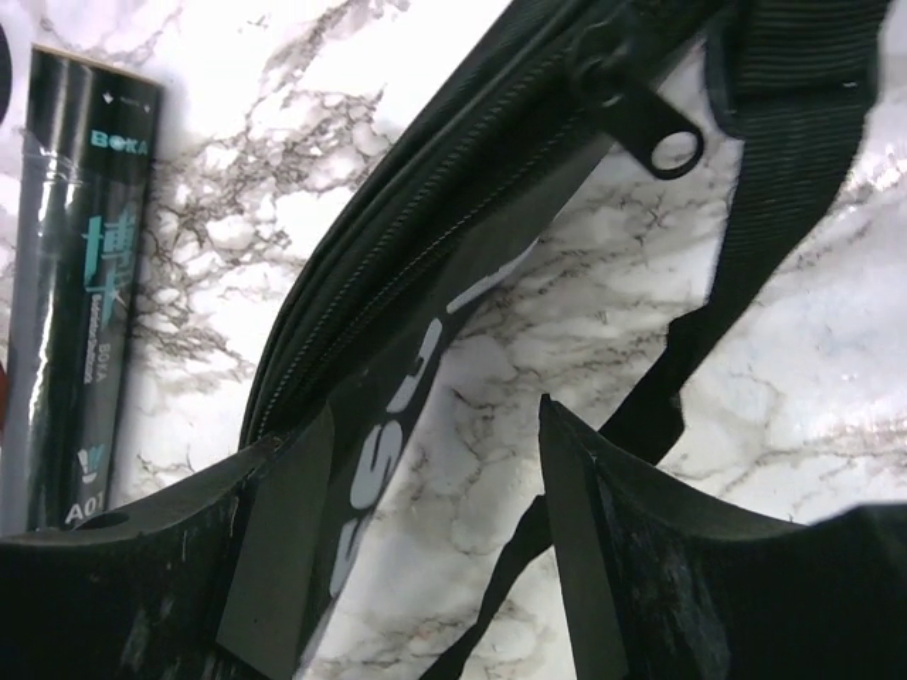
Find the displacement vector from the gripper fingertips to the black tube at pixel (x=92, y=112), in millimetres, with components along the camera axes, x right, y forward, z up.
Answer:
(-210, 177, 156)
